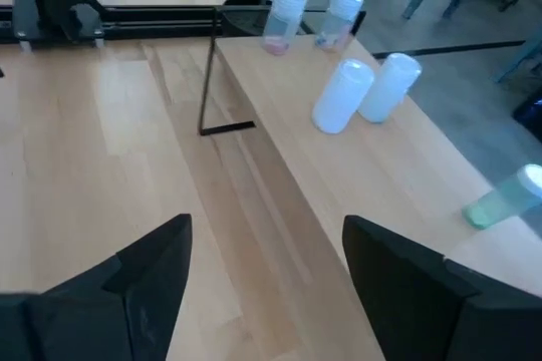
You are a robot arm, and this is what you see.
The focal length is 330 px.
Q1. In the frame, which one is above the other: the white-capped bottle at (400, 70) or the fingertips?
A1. the white-capped bottle at (400, 70)

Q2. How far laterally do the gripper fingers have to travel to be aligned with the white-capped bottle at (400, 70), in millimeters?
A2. right: 137 mm

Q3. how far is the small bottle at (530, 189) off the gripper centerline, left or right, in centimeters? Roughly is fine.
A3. right: 20 cm

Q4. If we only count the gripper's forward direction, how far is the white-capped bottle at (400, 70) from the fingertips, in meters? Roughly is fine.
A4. 0.21 m

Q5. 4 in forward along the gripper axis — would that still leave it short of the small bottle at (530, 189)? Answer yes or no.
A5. yes

